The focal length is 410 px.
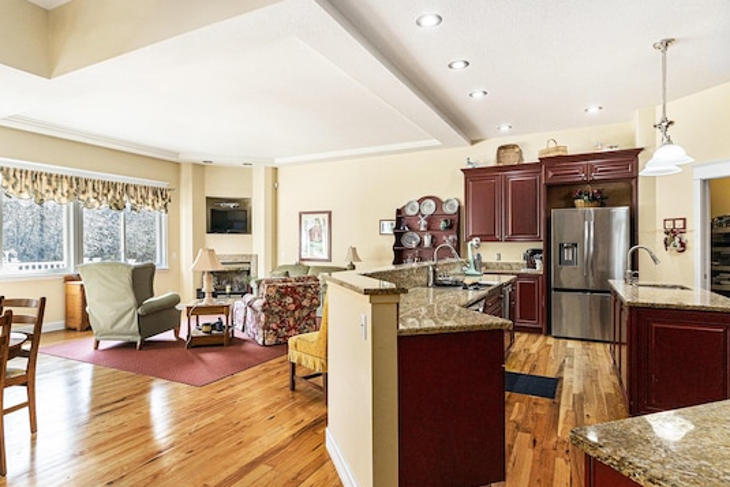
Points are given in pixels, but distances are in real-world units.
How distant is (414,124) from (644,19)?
113 inches

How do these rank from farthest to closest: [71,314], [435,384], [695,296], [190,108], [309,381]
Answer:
[71,314] > [190,108] > [309,381] > [695,296] > [435,384]

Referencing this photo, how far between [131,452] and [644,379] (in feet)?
11.0

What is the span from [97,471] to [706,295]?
411 cm

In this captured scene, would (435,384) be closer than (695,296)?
Yes

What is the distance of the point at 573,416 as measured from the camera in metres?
2.97

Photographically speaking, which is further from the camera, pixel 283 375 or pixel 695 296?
pixel 283 375

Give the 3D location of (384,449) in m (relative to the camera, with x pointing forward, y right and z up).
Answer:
(1.78, 0.08, -0.89)

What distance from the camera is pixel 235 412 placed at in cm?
312

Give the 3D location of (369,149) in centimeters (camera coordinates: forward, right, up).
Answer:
(710, 7, 161)

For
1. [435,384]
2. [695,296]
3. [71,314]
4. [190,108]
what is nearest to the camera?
[435,384]

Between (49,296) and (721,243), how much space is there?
969 cm

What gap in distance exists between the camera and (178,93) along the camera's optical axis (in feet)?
14.7

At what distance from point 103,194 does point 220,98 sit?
3421 millimetres

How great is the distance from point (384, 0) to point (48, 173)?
5839mm

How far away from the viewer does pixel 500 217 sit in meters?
5.94

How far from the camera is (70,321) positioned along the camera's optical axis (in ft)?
20.2

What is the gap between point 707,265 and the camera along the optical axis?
463cm

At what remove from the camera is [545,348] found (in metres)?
4.88

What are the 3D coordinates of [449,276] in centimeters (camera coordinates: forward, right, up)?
(421, 86, -33)

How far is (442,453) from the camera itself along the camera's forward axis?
1.90 meters

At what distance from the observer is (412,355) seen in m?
1.86

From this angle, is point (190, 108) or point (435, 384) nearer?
point (435, 384)
